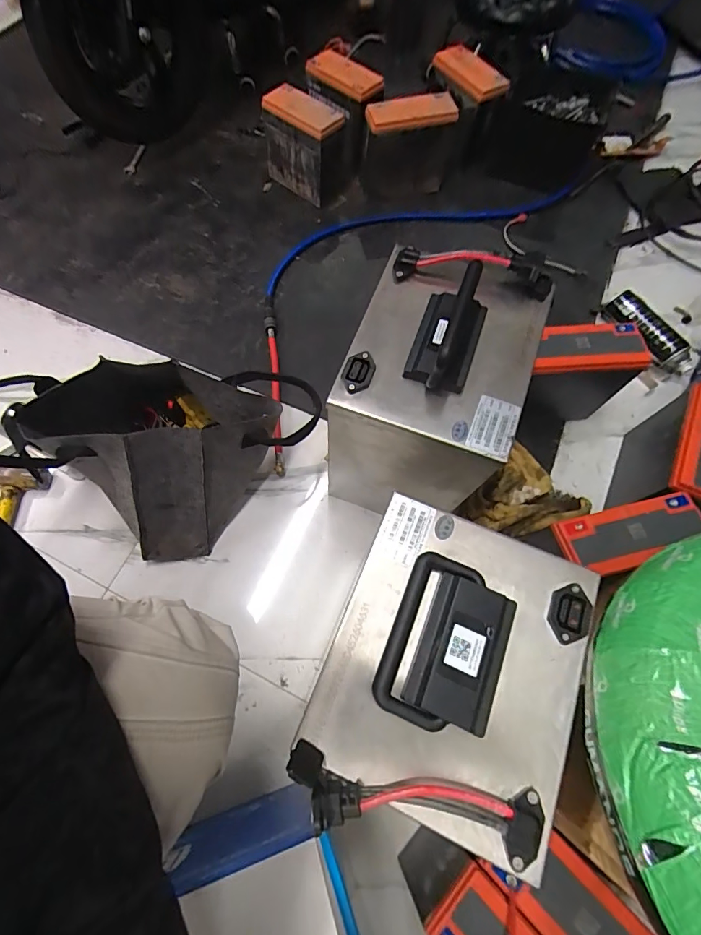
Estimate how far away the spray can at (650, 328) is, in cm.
81.2
